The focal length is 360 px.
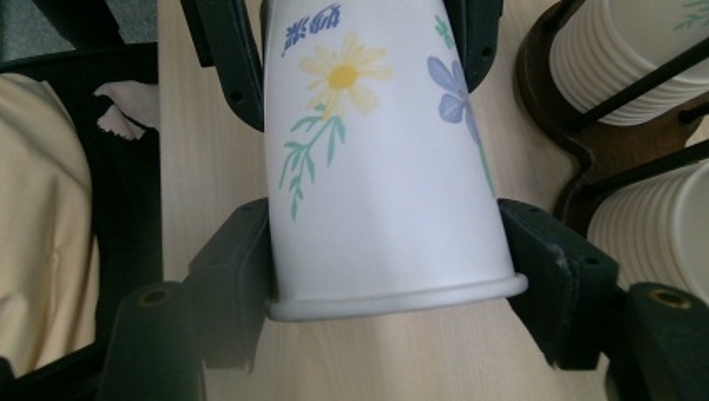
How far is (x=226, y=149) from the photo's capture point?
0.207 metres

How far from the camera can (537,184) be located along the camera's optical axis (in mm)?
205

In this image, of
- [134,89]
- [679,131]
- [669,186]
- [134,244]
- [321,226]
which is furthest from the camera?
[134,89]

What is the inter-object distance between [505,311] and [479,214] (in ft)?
0.483

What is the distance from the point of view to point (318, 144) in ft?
0.218

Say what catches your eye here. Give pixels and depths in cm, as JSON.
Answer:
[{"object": "cup", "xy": [377, 141], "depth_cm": 6.4}, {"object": "stacks", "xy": [644, 57], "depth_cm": 15.7}]

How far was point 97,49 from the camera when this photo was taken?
0.377 metres

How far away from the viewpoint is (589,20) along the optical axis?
0.178 m

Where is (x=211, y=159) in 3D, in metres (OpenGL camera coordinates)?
(-0.080, 0.024, -0.206)

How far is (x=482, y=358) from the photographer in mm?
186

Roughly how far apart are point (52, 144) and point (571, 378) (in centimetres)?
35.1

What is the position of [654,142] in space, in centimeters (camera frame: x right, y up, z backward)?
(16.9, 3.3, -20.2)

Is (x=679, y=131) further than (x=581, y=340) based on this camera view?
Yes

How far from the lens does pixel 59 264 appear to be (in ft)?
0.741

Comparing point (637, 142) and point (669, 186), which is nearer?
point (669, 186)

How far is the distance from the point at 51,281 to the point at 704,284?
0.327 meters

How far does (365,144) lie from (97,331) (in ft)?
0.881

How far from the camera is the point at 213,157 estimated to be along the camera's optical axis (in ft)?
0.677
